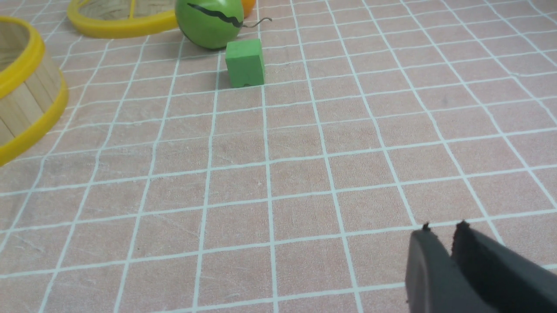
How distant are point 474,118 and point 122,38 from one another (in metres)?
0.433

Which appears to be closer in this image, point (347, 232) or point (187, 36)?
point (347, 232)

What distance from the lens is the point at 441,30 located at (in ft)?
1.508

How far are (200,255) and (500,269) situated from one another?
210 mm

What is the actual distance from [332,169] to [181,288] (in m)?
0.142

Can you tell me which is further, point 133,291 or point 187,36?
point 187,36

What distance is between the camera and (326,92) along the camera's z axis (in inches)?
15.36

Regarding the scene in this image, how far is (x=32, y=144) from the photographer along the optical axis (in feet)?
1.208

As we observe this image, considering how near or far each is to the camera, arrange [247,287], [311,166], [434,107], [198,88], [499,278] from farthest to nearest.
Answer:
[198,88]
[434,107]
[311,166]
[247,287]
[499,278]

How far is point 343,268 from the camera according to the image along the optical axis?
0.816 ft

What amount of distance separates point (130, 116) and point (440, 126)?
0.289m

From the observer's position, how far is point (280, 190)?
0.987 ft

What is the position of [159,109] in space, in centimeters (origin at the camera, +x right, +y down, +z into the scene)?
(-12.6, -5.4, 39.3)

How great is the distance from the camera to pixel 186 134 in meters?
0.361

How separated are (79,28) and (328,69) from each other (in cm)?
35.1

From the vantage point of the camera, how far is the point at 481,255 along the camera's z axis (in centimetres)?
9.3

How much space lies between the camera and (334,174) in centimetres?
30.9

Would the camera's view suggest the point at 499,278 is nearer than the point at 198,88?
Yes

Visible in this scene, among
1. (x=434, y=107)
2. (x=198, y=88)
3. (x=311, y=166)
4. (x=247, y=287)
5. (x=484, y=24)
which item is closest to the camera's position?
(x=247, y=287)

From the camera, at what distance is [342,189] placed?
29.6 cm

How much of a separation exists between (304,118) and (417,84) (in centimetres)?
11.9

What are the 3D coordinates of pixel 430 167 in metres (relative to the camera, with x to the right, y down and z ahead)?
(0.111, 0.002, 0.305)

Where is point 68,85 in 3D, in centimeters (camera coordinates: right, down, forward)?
(-24.3, -8.7, 44.3)
